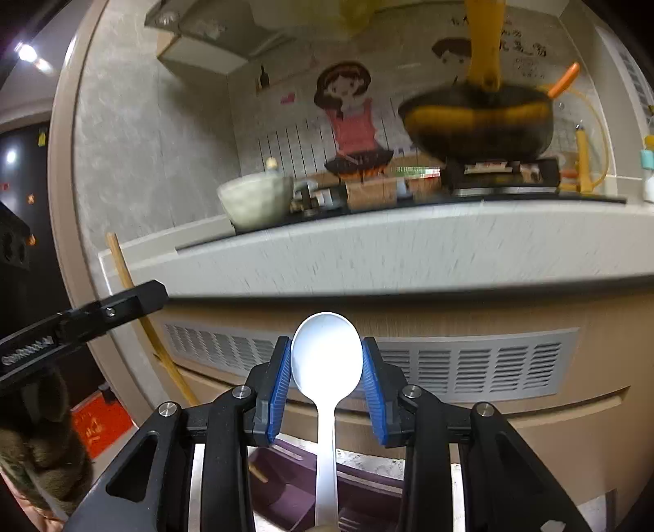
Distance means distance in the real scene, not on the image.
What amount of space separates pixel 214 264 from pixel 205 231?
1.801 feet

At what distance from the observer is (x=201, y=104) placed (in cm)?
65.8

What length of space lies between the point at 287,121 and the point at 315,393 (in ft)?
2.842

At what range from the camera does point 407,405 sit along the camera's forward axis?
0.074 metres

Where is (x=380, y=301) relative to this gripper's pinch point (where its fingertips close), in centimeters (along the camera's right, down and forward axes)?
(4.5, -1.6, 7.8)

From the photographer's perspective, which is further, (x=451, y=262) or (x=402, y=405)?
(x=451, y=262)

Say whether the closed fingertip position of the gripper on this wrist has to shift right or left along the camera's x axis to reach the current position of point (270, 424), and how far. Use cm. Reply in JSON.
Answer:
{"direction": "left", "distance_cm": 2.0}

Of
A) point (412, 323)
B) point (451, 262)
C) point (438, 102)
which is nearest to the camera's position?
point (451, 262)

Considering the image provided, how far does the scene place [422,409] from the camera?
70 millimetres

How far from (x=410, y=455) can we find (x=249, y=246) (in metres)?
0.195

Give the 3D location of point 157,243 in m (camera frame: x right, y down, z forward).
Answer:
(-0.443, -0.090, 0.555)

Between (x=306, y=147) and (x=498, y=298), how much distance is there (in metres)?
0.757

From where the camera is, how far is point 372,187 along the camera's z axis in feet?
2.230

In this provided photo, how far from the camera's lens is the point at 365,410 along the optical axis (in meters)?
0.257

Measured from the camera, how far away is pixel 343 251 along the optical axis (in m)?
0.178

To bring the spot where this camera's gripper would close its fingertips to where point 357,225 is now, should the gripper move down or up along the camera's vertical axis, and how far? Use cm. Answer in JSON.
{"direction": "up", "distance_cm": 7.2}

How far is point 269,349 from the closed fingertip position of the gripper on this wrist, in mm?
173

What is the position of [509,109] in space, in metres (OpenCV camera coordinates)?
(0.243, -0.222, 0.207)

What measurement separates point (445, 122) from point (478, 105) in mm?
57

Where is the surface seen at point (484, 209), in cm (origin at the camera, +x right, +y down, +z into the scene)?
(9.9, -4.3, 13.0)

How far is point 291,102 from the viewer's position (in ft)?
2.305

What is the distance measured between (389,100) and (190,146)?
63.5cm

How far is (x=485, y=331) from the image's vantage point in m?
0.177

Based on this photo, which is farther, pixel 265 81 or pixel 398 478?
pixel 265 81

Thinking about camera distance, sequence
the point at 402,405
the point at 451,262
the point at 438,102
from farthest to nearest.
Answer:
the point at 438,102 > the point at 451,262 > the point at 402,405

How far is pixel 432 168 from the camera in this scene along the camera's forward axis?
0.623 metres

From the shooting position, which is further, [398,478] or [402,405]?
[398,478]
